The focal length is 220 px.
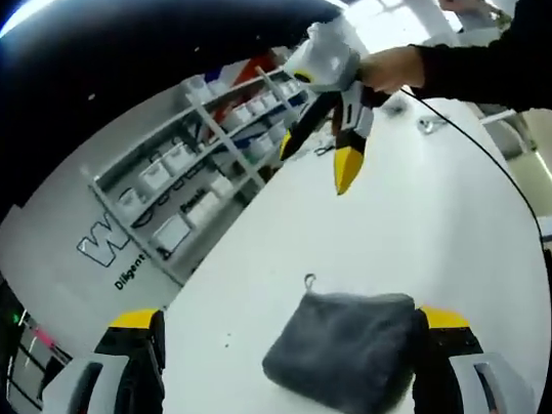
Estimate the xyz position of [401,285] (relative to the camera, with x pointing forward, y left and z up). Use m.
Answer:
(0.286, -0.197, -0.122)

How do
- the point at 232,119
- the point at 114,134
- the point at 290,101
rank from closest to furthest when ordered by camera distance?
the point at 114,134, the point at 232,119, the point at 290,101

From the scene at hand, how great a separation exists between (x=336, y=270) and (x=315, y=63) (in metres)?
0.370

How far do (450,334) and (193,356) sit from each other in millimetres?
620

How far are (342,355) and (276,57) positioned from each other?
17.820 ft

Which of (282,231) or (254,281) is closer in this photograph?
(254,281)

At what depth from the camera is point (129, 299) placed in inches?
77.49

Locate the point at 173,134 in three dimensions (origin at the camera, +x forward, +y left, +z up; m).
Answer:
(2.756, 1.466, 1.038)

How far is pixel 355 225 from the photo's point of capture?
48.7 cm

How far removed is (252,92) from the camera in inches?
149.99

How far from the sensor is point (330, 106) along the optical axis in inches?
10.86

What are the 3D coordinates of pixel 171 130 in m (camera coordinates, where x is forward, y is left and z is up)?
(2.511, 1.375, 1.008)

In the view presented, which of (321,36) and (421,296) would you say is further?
(421,296)

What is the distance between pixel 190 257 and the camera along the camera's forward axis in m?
2.536

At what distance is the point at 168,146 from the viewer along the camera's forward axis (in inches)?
105.81

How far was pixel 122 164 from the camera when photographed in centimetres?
190.8

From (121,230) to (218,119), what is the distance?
7.484ft

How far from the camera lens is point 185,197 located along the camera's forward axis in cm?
276.5

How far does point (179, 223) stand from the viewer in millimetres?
2294

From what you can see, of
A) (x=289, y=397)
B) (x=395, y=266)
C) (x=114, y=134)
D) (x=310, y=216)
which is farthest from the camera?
(x=114, y=134)

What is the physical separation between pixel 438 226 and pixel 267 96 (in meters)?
3.555

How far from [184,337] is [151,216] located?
2.245m

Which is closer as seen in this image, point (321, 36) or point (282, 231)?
point (321, 36)
